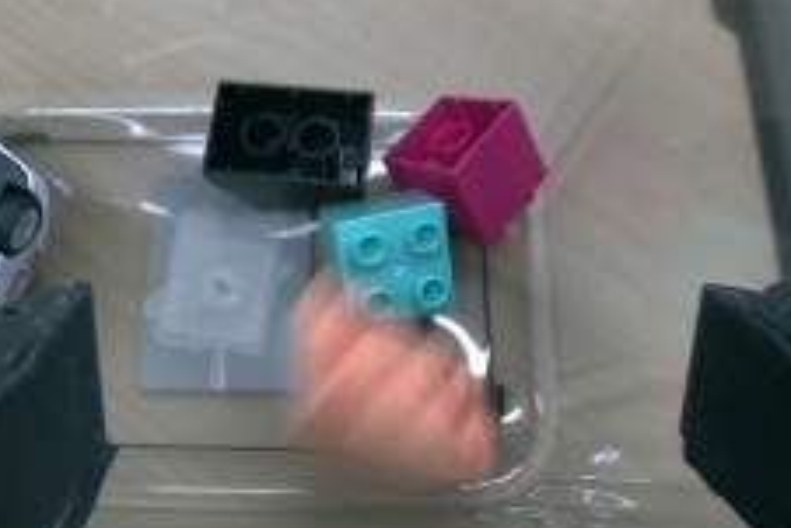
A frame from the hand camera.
open gripper how much for the teal square brick, in metres? Answer in JSON.
Answer: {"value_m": 0.034}
What's the distance from my viewpoint to the teal square brick, in metres? Answer in JSON.
Answer: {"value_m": 0.214}
